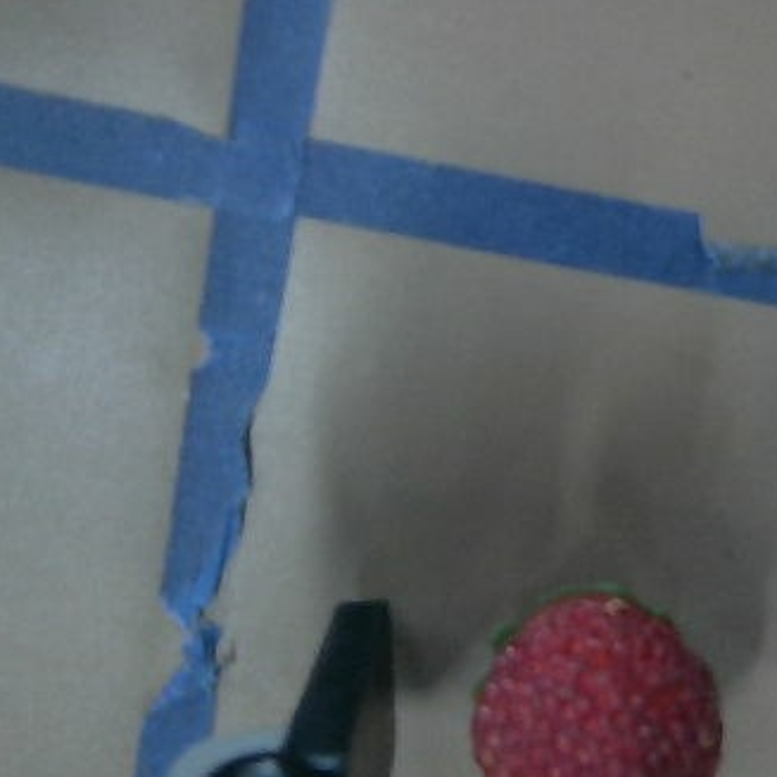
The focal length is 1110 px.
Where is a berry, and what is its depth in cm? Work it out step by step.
Position in the image: (595, 725)
Opposite edges: (474, 708), (721, 708)
Apparent size = 721 - 474 = 247 px
True size ≈ 3.0 cm
Depth = focal length * true size / apparent size = 1110 * 3.0 / 247 = 13.5 cm
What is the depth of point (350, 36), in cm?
12.9
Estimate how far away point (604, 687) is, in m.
0.13
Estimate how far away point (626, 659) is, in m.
0.13
